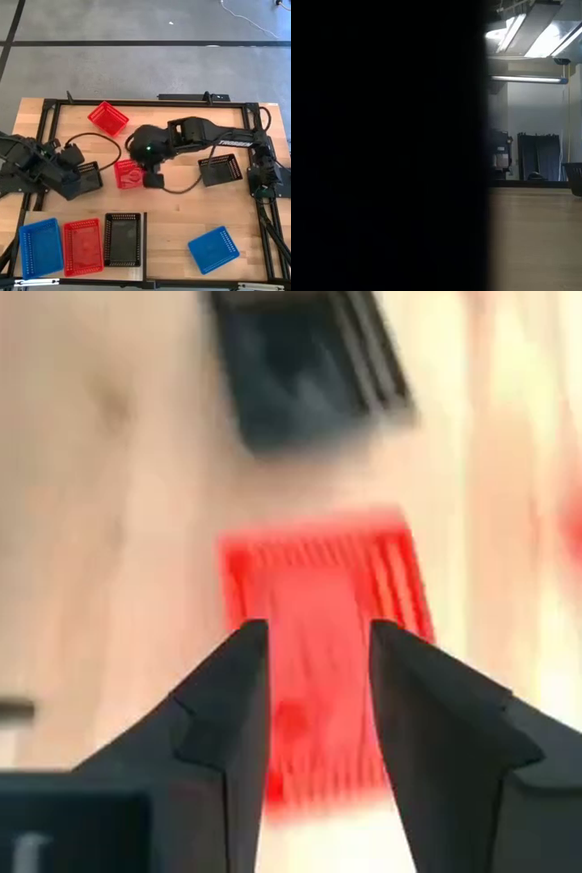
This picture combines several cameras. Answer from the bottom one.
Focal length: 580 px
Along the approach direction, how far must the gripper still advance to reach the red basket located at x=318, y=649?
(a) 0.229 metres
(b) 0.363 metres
a
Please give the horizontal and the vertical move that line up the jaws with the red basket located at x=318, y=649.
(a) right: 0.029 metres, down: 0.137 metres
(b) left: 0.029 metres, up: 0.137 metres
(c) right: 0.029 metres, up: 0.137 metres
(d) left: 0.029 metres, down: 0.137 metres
a
